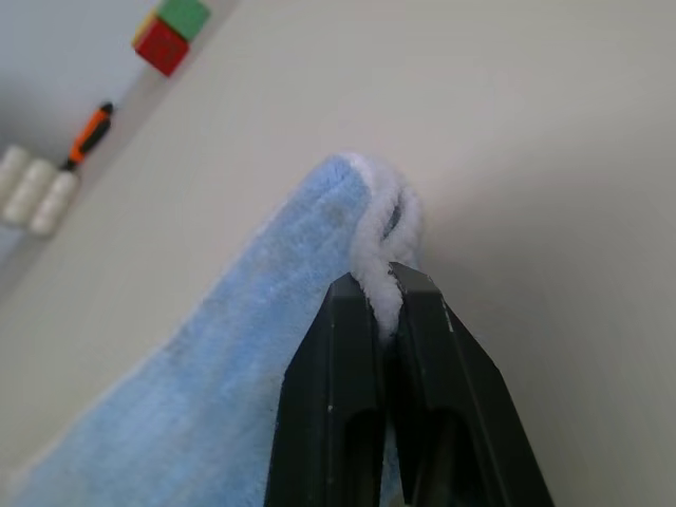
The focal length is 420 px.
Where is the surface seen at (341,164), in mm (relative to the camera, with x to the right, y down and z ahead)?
(2, -26, 123)

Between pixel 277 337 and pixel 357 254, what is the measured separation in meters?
0.043

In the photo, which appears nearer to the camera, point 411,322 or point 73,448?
point 411,322

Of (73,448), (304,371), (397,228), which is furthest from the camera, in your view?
(73,448)

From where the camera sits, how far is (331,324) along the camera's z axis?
6.8cm

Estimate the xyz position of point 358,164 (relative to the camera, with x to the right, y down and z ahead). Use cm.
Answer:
(0.7, -2.5, 11.9)

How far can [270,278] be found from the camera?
0.123 meters

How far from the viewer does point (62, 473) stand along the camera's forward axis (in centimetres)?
19.5

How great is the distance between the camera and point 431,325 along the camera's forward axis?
68 millimetres

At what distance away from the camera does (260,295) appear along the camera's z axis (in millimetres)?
124

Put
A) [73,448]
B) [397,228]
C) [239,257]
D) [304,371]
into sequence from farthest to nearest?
[73,448]
[239,257]
[397,228]
[304,371]

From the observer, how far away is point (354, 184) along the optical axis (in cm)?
11.6

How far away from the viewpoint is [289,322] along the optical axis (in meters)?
0.114

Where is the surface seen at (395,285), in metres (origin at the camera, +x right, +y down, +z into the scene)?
(0.011, 0.006, 0.076)

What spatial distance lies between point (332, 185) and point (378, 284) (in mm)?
54

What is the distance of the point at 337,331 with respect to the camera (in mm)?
67

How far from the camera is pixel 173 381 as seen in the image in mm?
153

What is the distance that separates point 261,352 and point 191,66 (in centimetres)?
31.2

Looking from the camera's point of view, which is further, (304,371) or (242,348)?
(242,348)

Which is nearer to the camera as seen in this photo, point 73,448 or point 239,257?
point 239,257

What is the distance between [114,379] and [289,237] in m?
0.150

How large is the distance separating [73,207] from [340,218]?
0.416 m

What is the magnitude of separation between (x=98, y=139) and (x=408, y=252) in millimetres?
505
